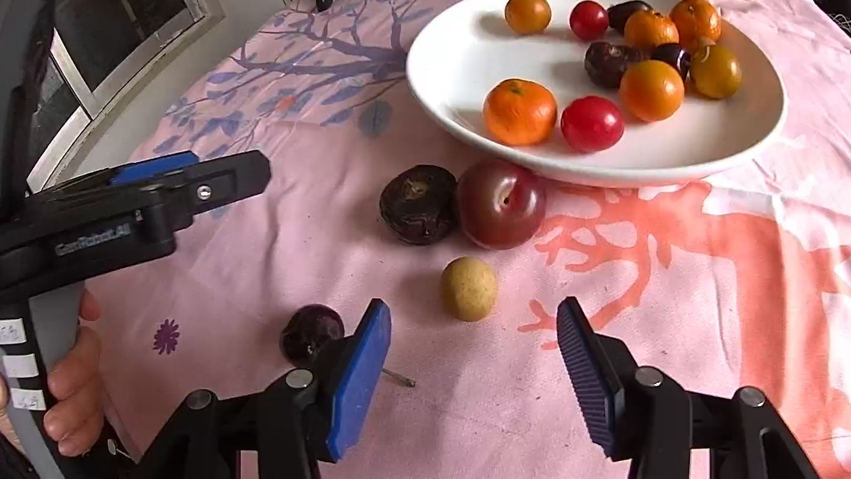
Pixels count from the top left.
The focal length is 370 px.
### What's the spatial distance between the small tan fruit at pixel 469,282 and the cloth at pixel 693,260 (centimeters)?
Around 10.3 centimeters

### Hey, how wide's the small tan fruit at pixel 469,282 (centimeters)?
Around 2.2 centimeters

